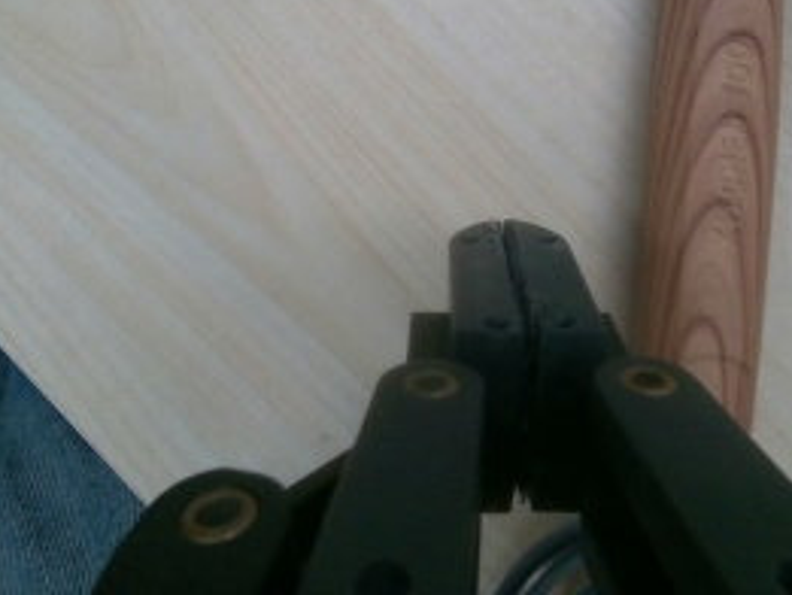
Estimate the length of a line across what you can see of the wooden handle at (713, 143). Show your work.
Physical size ≈ 2.3 cm
Opposite edges: (647, 138), (774, 148)
Size in pixels = √((774 - 647)² + (148 - 138)²) = 127 px
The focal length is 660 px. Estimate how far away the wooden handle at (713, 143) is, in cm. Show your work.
Distance from the camera = focal length · physical size / size in pixels = 660 · 2.3 / 127 = 12.0 cm
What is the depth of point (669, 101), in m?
0.124
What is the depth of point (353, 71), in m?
0.133
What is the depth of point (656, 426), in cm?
6.3
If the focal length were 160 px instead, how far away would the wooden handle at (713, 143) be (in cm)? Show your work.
Distance from the camera = focal length · physical size / size in pixels = 160 · 2.3 / 127 = 2.9 cm
